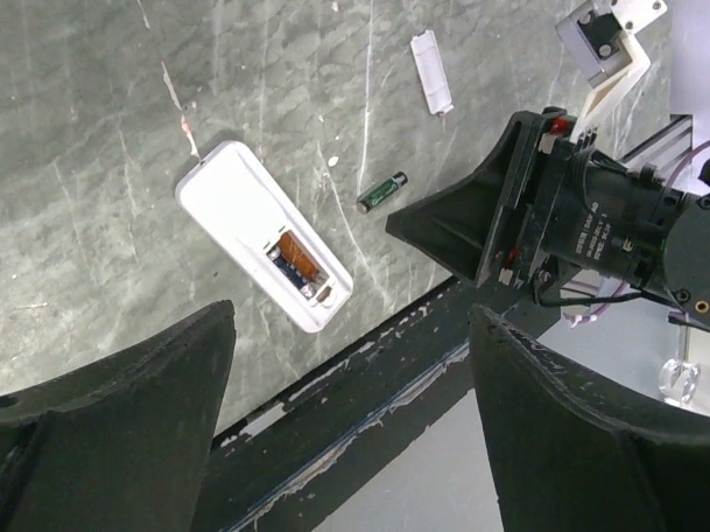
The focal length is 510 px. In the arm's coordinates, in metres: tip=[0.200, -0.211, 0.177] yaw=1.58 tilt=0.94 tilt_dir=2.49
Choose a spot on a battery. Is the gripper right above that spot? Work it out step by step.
Battery: at (384, 190)
Going straight down, the gripper lands at: (164, 238)
Gap right in the image ≈ 0.148 m
Gap up in the image ≈ 0.022 m
Image right, in the arm's axes = (cos(yaw), sin(yaw)) = (cos(1.58), sin(1.58)) = (-0.009, 1.000)
Image up, in the arm's axes = (-sin(yaw), cos(yaw)) = (-1.000, -0.009)
Move = gap right × image right + gap up × image up = 0.148 × (-0.009, 1.000) + 0.022 × (-1.000, -0.009) = (-0.023, 0.148) m
New position = tip + move = (0.200, -0.211) + (-0.023, 0.148) = (0.177, -0.063) m
Length of the move = √((-0.023)² + 0.148²) = 0.150 m
Lined up (within 0.02 m)? 0.150 ≥ 0.02, so no
